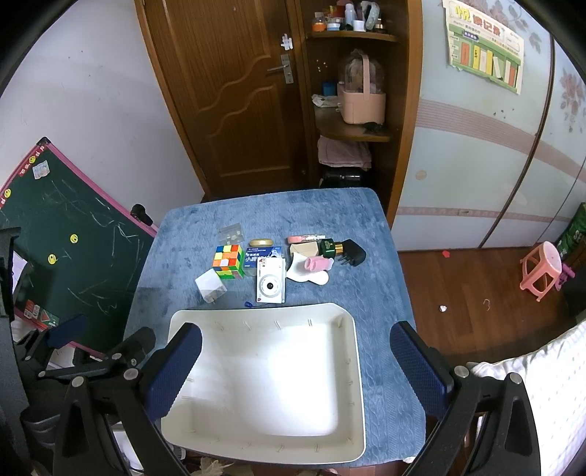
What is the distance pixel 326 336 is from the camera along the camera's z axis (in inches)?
14.68

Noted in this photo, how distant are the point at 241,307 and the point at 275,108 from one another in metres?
1.155

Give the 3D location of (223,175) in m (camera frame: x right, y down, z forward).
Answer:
(-0.526, -0.595, 1.481)

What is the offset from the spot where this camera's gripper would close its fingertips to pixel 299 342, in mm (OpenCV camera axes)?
(4, 108, 243)

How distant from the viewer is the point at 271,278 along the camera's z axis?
0.410 meters

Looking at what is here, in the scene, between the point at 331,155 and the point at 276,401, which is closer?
the point at 276,401

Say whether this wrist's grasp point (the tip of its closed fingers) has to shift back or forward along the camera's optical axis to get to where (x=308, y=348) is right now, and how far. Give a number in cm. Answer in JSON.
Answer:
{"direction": "forward", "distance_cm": 23.6}

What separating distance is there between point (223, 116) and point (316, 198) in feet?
3.289

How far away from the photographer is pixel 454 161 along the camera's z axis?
2.219 feet

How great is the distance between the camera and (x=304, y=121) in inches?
44.65

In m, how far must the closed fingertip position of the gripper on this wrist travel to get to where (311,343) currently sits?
0.265

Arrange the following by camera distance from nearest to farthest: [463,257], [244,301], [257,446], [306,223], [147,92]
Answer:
1. [257,446]
2. [244,301]
3. [306,223]
4. [147,92]
5. [463,257]

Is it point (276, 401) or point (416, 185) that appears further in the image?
point (416, 185)

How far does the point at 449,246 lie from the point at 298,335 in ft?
3.959

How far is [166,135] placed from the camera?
103.7 centimetres

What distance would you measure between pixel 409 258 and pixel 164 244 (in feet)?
3.862

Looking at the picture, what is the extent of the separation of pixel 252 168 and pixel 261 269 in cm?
122.8

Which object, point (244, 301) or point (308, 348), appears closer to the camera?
point (308, 348)

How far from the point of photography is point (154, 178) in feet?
3.320

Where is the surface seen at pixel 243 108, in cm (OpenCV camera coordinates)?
(-31.1, -86.9, 107.2)

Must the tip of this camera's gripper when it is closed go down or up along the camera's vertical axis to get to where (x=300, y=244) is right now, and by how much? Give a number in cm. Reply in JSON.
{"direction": "up", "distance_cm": 6.6}

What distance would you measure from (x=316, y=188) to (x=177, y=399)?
1.473m

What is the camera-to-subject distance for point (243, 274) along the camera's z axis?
464 mm

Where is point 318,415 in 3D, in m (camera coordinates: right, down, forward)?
(0.034, 0.250, 0.298)

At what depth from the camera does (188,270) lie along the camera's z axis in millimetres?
490

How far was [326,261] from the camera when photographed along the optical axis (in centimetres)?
40.2

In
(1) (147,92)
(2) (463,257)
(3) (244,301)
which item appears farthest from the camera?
(2) (463,257)
